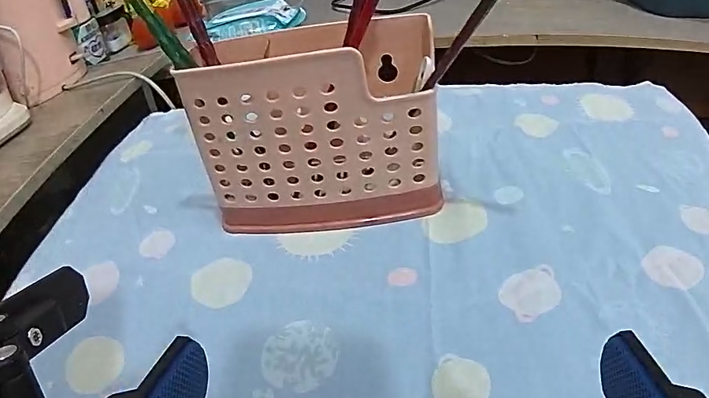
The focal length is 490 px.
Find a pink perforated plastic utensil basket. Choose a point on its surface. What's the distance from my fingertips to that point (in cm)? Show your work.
Where the fingertips would meet: at (409, 339), depth ≈ 12.9 cm
Pink perforated plastic utensil basket: at (312, 133), depth ≈ 33.5 cm
Ahead = object depth - fingertip depth = 33.5 - 12.9 = 20.6 cm
Right of the fingertips ≈ -6.6 cm
Down from the fingertips ≈ -8.7 cm
Total distance = √(ahead² + right² + down²) = √(20.6² + (-6.6)² + (-8.7)²) = 23.3 cm
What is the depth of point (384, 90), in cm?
38.4
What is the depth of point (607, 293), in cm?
30.1
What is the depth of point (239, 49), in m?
0.351
